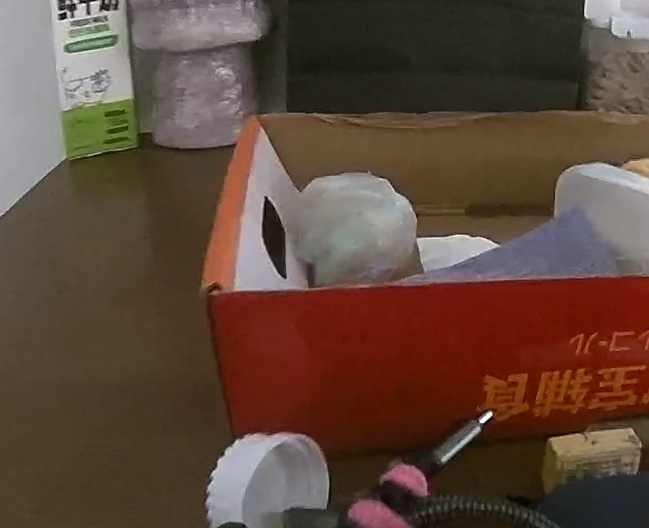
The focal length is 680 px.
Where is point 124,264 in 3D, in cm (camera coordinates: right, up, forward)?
(-12.3, 0.2, 40.4)

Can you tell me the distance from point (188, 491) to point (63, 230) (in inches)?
11.35

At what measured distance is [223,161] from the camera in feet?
1.883

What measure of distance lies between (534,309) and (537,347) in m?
0.015

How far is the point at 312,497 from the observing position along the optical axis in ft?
0.684

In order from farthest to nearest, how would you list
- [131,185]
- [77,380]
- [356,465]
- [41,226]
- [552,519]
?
[131,185]
[41,226]
[77,380]
[356,465]
[552,519]

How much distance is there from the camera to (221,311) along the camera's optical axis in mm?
206

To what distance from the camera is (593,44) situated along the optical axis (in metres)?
0.552

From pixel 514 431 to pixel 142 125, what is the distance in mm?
535

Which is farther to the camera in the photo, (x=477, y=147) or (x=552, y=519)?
(x=477, y=147)

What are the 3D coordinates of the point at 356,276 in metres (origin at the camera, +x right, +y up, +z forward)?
(0.015, -0.006, 0.328)

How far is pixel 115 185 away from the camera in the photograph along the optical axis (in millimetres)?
541

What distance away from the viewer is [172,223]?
1.500 ft

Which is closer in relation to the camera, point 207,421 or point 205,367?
point 207,421

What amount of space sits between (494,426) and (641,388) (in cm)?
5.7

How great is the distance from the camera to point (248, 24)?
1.853ft

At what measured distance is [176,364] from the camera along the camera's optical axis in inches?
11.98

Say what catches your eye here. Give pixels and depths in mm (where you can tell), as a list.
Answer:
- milk carton [93, 35]: 580 mm
- coiled braided cable [512, 513]
- red cardboard box [557, 336]: 214 mm
- dark blue case [639, 509]: 168 mm
